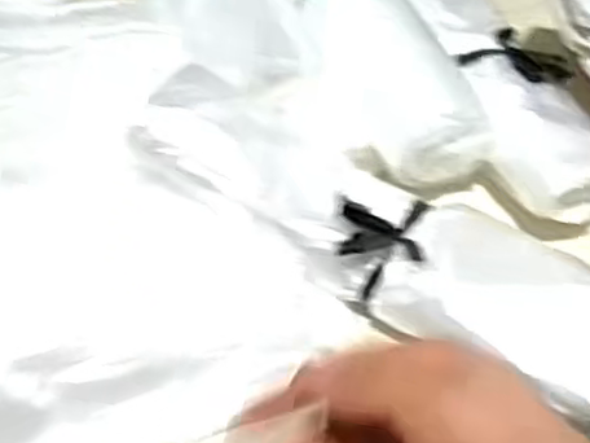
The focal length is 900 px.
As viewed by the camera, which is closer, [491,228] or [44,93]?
[491,228]

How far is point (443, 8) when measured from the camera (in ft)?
2.544

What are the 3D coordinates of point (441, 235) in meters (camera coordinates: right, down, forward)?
(0.101, 0.009, 0.605)

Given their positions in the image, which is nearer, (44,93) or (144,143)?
(144,143)

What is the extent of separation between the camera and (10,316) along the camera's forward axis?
1.936ft

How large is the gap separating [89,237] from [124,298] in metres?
0.052

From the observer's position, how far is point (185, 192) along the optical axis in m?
0.634

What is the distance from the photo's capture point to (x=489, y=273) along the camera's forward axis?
1.887 feet

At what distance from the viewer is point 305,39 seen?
2.372 feet

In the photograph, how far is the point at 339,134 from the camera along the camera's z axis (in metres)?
0.717

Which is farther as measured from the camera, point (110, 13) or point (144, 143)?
point (110, 13)

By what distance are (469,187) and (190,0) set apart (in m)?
0.275

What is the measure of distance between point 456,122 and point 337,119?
113mm

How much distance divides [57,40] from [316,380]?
1.515ft

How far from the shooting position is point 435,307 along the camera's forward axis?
1.883 feet

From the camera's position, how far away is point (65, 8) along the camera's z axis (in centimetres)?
74.3

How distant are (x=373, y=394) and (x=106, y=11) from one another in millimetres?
509

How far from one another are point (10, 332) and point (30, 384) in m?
0.035

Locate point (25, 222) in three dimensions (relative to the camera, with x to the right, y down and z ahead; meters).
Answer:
(-0.179, 0.000, 0.630)

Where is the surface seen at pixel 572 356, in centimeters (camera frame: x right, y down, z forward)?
(17.4, 8.5, 54.8)

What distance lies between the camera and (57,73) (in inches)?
27.13
